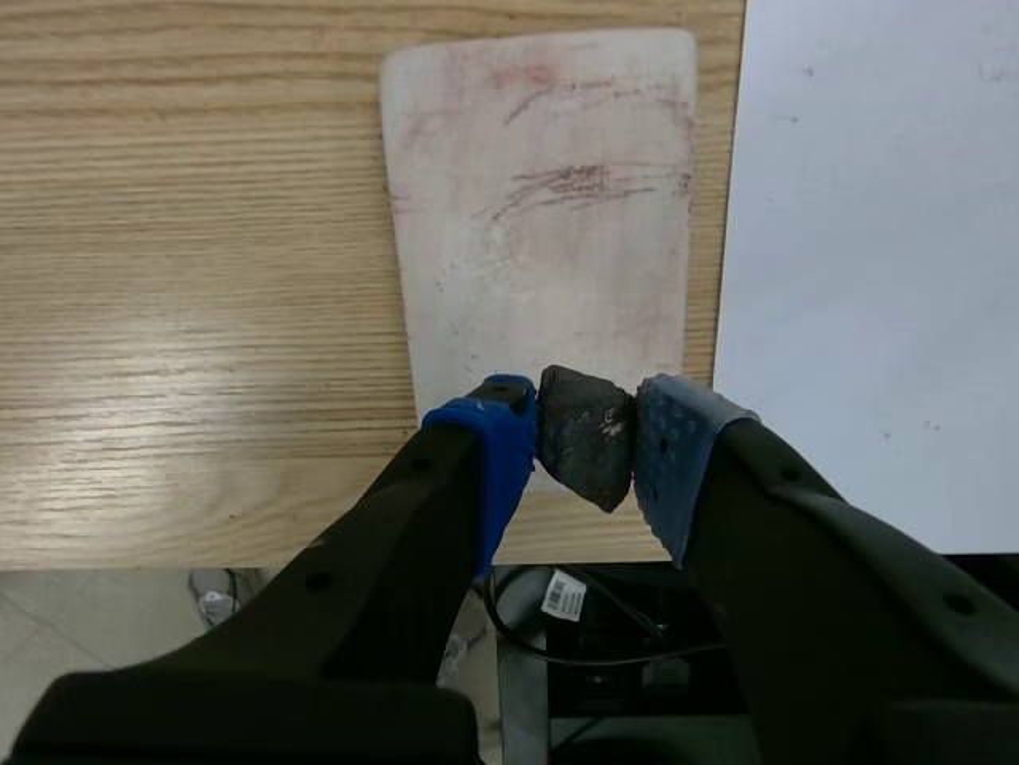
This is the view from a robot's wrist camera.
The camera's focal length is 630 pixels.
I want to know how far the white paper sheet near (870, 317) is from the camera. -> 150mm.
